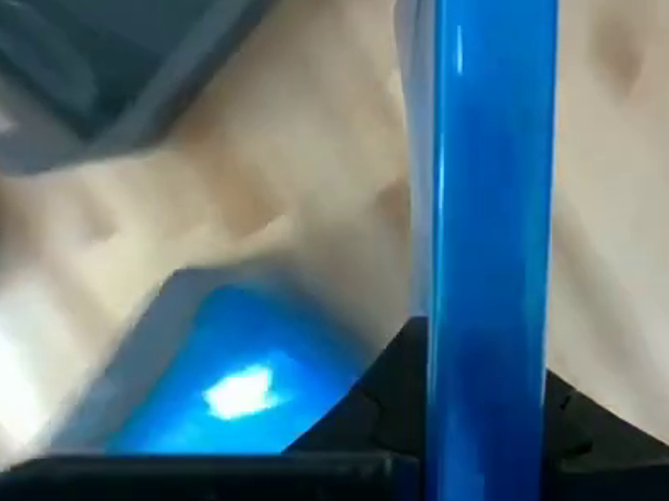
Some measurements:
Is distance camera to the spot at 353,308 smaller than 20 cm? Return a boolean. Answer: False
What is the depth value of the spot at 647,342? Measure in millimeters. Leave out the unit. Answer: 287
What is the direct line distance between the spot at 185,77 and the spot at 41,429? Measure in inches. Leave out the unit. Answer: 8.8
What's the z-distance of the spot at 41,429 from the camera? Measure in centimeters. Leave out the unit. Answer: 34.8
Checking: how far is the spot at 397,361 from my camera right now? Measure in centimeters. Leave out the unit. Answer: 8.4
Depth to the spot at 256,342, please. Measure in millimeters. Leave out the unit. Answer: 284
